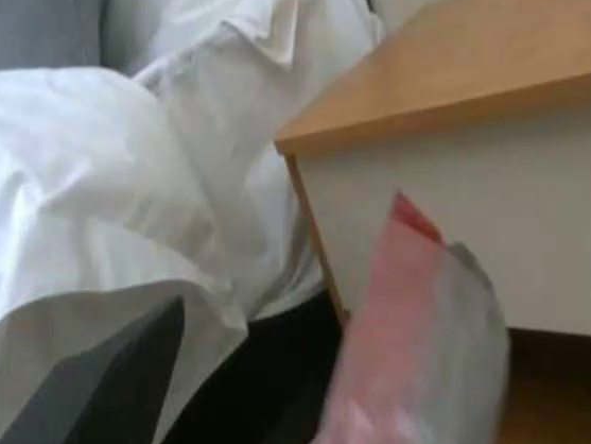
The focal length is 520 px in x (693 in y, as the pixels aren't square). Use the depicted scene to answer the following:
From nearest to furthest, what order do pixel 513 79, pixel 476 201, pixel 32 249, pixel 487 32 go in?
pixel 32 249 → pixel 513 79 → pixel 476 201 → pixel 487 32

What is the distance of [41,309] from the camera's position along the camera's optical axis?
372mm

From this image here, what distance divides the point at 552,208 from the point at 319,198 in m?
0.227

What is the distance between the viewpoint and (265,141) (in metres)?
0.613

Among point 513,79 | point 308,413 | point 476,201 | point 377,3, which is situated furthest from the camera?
point 377,3

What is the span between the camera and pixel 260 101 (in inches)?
23.99

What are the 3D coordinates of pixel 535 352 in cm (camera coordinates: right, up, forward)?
(34.2, -13.9, 69.6)

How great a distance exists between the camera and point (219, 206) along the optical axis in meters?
0.567

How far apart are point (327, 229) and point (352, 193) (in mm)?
55

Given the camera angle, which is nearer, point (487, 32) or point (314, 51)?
point (487, 32)

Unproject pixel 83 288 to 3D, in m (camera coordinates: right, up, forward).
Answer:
(-0.115, -0.028, 0.295)

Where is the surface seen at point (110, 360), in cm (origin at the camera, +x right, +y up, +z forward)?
(-3.4, -1.9, 9.8)

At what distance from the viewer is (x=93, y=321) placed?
0.399 metres

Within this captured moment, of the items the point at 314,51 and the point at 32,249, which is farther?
the point at 314,51

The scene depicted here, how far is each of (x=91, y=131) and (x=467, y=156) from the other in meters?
0.271

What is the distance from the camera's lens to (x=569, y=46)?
0.336 metres

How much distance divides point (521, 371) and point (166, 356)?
67.6 centimetres

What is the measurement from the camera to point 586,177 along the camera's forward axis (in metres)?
0.325

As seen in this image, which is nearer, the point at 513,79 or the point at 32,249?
the point at 32,249

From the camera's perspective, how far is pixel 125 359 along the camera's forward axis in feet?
0.329

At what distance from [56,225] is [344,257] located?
29.3 centimetres

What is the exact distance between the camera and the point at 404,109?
1.291 ft

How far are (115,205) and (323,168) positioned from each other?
20.9 centimetres
